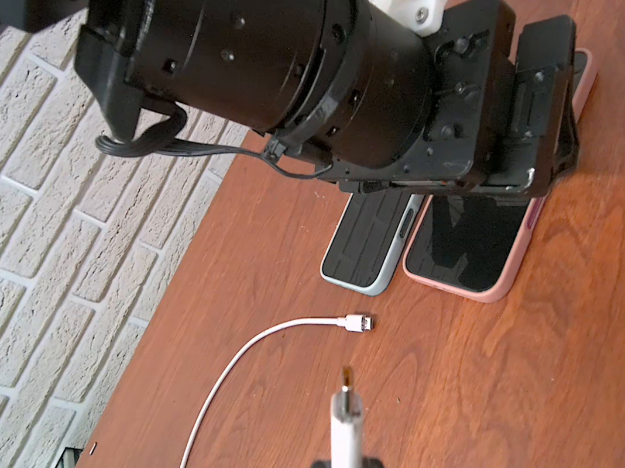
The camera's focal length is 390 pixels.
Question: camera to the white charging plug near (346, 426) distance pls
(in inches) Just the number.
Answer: 3.0

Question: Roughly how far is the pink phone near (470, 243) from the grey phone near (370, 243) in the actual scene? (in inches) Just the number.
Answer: 3.5

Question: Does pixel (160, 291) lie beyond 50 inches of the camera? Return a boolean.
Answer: false

